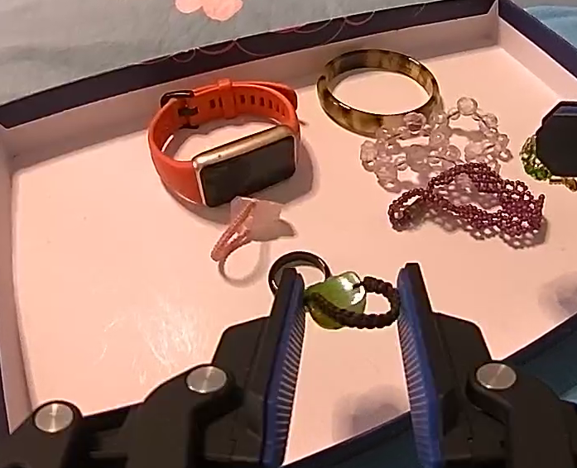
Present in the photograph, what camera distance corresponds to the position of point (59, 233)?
202 mm

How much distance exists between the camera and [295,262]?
19.1 centimetres

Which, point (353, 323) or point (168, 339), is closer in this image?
point (353, 323)

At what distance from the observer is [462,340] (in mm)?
94

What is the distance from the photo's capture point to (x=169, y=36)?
0.404m

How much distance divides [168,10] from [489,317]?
379 mm

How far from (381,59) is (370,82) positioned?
1.7 centimetres

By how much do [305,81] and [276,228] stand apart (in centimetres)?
9.4

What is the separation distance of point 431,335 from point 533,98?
0.211 metres

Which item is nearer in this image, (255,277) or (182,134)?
(255,277)

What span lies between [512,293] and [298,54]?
0.157 meters

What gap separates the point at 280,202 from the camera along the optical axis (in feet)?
0.688

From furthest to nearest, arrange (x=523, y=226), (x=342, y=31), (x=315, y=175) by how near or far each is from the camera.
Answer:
(x=342, y=31) > (x=315, y=175) > (x=523, y=226)

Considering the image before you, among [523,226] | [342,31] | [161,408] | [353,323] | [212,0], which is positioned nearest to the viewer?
[161,408]

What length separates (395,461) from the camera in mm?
145

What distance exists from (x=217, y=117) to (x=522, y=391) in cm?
19.9

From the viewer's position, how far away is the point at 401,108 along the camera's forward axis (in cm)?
24.4

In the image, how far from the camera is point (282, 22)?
16.73 inches

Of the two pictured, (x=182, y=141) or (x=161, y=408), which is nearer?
(x=161, y=408)

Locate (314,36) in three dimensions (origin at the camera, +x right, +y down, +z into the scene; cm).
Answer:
(1.3, -10.1, 24.8)

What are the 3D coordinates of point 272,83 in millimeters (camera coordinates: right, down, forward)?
(-8, -69, 231)

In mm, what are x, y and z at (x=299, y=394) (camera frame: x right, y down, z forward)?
(3, 53, 161)

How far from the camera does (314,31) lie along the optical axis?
247mm
